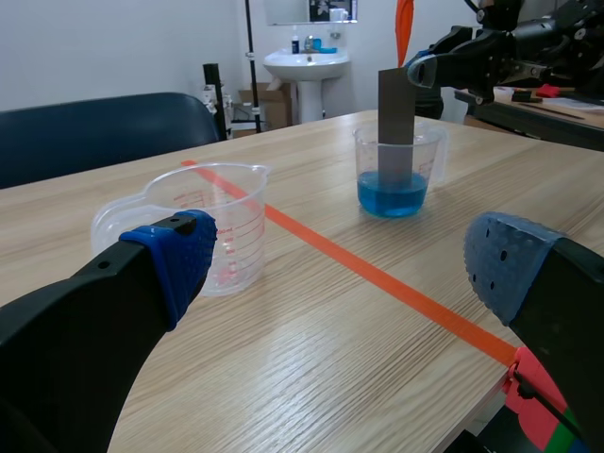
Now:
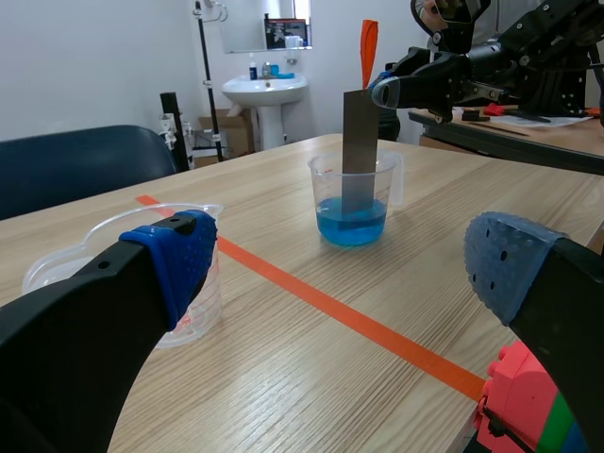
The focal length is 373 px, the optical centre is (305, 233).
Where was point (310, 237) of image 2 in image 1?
[350, 206]
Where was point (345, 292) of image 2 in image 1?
[383, 259]
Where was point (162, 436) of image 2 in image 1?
[210, 370]
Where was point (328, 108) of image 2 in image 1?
[370, 85]
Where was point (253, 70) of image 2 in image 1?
[295, 43]
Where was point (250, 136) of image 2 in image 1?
[289, 111]
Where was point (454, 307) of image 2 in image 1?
hidden
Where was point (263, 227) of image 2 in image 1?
[304, 195]
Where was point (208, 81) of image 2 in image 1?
[250, 53]
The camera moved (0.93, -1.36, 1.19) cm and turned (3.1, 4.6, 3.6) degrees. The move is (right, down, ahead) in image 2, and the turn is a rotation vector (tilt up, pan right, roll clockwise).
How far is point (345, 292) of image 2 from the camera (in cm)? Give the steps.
Match in image 1: (383, 259)
Lens distortion: small
Corrected for the turn = (383, 259) rotated by (-3.1, -4.6, -3.6) degrees = (355, 275)
Parallax in y = 275 - 292 = -17 px
Pixels from centre = 275 - 233 = 42 px
Depth = (focal length · move down - pixels from centre · move ahead) / parallax = (373 · (-1.36) - 42 · 1.19) / (-17) = (-507.28 - 49.98) / (-17) = -557.26 / (-17) = 32.8 cm
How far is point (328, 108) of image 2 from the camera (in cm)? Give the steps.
Match in image 1: (370, 85)
Lens distortion: small
Corrected for the turn = (370, 85) rotated by (-3.1, -4.6, -3.6) degrees = (330, 106)
Parallax in x = 330 - 328 = 2 px, too small to triangulate
Depth ≈ 228.5 cm
